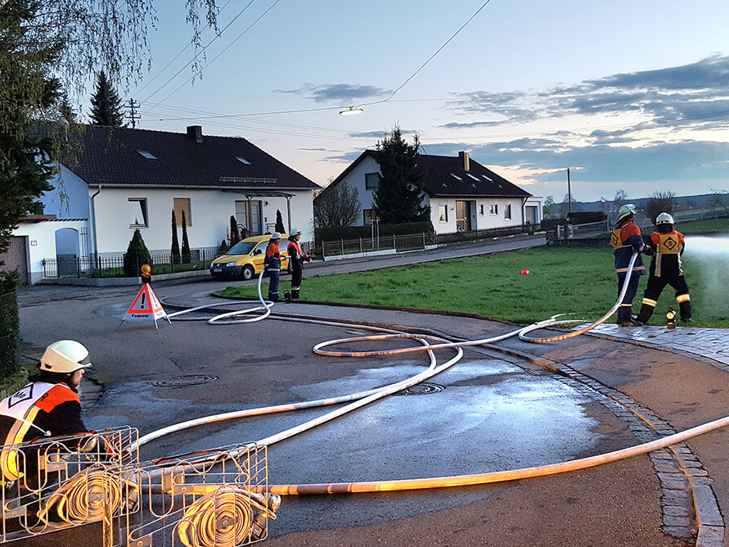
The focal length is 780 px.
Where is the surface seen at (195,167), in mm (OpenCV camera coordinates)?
(-9521, -6003, 44605)

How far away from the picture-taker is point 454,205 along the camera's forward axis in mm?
63036

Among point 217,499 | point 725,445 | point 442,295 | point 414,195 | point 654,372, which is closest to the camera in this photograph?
point 217,499

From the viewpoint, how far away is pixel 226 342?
47.2ft

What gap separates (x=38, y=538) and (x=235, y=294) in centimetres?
1804

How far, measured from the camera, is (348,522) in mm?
5248

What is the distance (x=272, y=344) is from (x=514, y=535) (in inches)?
371

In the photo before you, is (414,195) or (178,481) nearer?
(178,481)

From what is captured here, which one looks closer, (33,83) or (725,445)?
(725,445)

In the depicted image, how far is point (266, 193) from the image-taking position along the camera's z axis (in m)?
46.0

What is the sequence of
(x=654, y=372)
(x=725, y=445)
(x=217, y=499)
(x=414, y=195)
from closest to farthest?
(x=217, y=499), (x=725, y=445), (x=654, y=372), (x=414, y=195)

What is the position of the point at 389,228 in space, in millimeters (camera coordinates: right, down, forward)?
(1591, -2856, 49986)

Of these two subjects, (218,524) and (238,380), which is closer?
(218,524)

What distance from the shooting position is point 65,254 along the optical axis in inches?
1490

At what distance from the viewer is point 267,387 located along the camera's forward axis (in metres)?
10.1

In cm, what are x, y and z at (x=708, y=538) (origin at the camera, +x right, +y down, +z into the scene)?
(207, 159, 463)

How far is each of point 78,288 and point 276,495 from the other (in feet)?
87.0

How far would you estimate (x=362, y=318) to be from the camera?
1702 centimetres

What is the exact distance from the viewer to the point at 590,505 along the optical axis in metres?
5.36

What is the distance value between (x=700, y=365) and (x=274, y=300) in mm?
12639

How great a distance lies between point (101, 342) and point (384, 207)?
39.7m

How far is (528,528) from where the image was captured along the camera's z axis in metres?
4.99

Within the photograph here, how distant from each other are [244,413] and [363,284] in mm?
17442
